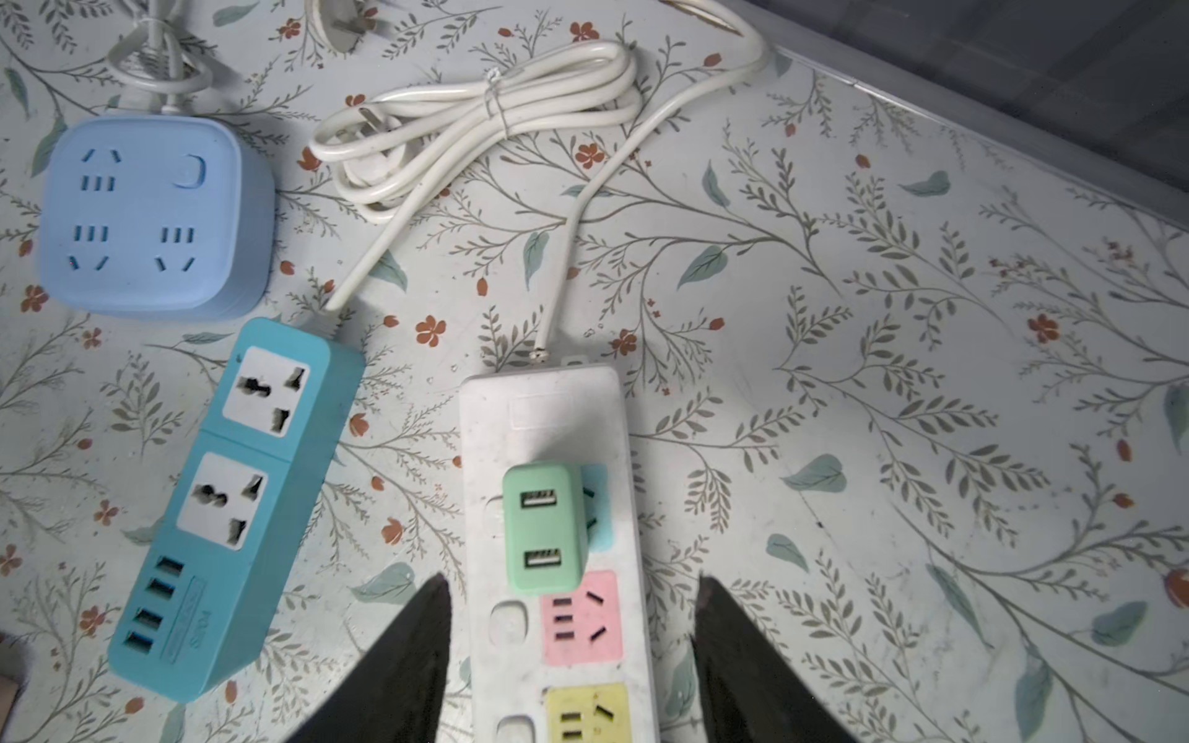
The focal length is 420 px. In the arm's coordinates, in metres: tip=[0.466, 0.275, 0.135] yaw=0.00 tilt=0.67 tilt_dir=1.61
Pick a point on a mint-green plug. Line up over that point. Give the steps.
Mint-green plug: pixel (544, 527)
Where the gripper would land: (572, 551)
Error right in the picture ≈ -0.009 m
Error up in the picture ≈ 0.007 m
Picture right, in the arm's axes = (cos(yaw), sin(yaw)) = (cos(0.00), sin(0.00)) = (1.000, 0.000)
Picture up, in the arm's axes = (-sin(yaw), cos(yaw)) = (0.000, 1.000)
Move = error right · picture right + error up · picture up = -0.009 · (1.000, 0.000) + 0.007 · (0.000, 1.000) = (-0.009, 0.007) m
Target = tip + move = (0.466, 0.275) + (-0.009, 0.007) = (0.457, 0.282) m
Distance to move = √((-0.009)² + 0.007²) = 0.011 m
Lined up before moving (within 0.02 m)? 0.011 < 0.02, so yes
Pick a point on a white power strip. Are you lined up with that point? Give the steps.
White power strip: pixel (489, 418)
Where the gripper would land: (572, 551)
Error right in the picture ≈ -0.039 m
Error up in the picture ≈ 0.045 m
Picture right, in the arm's axes = (cos(yaw), sin(yaw)) = (cos(0.00), sin(0.00)) = (1.000, 0.000)
Picture up, in the arm's axes = (-sin(yaw), cos(yaw)) = (0.000, 1.000)
Move = error right · picture right + error up · picture up = -0.039 · (1.000, 0.000) + 0.045 · (0.000, 1.000) = (-0.039, 0.045) m
Target = tip + move = (0.466, 0.275) + (-0.039, 0.045) = (0.427, 0.320) m
Distance to move = √((-0.039)² + 0.045²) = 0.060 m
Lined up (within 0.02 m)? 0.060 ≥ 0.02, so no
